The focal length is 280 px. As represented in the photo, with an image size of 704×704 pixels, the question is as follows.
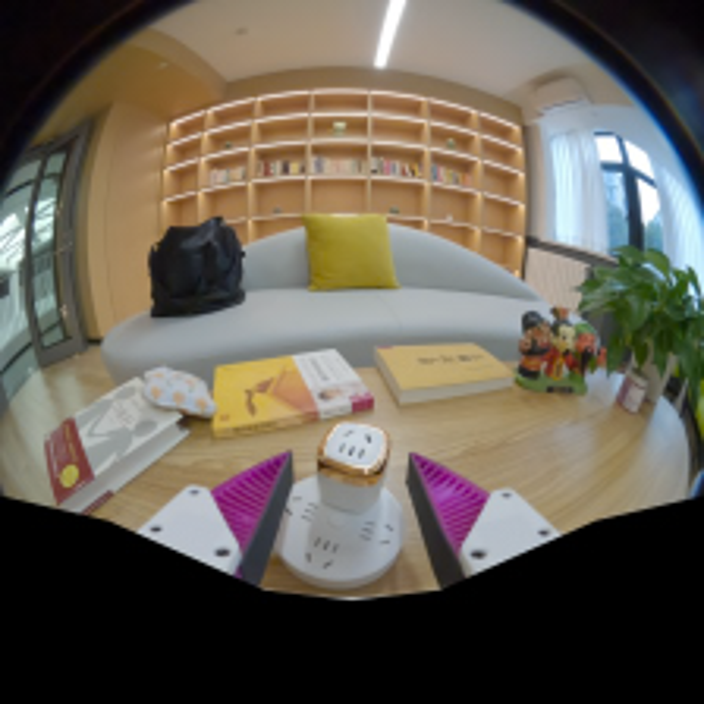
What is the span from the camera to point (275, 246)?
3.843 ft

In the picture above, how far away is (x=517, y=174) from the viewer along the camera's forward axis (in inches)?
84.20

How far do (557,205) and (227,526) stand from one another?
11.520 ft

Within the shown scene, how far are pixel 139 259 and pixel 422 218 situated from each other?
2752mm

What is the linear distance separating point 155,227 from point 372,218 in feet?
7.630

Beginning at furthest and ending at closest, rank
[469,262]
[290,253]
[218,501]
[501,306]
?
[469,262] > [290,253] > [501,306] > [218,501]

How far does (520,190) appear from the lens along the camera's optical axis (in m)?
2.207

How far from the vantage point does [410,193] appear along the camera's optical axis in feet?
7.827

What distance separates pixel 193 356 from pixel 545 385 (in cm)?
77.1

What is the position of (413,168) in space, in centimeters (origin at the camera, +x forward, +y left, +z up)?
(226.2, -61.0, 183.3)

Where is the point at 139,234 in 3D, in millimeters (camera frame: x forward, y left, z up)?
(1792, 1995, 1096)

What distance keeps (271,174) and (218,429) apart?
2.700 meters

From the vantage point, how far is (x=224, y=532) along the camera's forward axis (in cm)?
7.1

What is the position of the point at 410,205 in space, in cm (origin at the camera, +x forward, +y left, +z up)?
(244.4, -57.9, 145.4)

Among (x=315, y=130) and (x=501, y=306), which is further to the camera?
(x=315, y=130)

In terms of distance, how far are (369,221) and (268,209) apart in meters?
1.693

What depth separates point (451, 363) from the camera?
0.411 meters

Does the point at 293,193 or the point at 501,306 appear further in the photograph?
the point at 293,193

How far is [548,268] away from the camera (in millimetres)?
2177

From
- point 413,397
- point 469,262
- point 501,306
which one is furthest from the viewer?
point 469,262

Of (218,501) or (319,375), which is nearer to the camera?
(218,501)

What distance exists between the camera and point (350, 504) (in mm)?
167

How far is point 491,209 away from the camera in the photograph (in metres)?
2.492
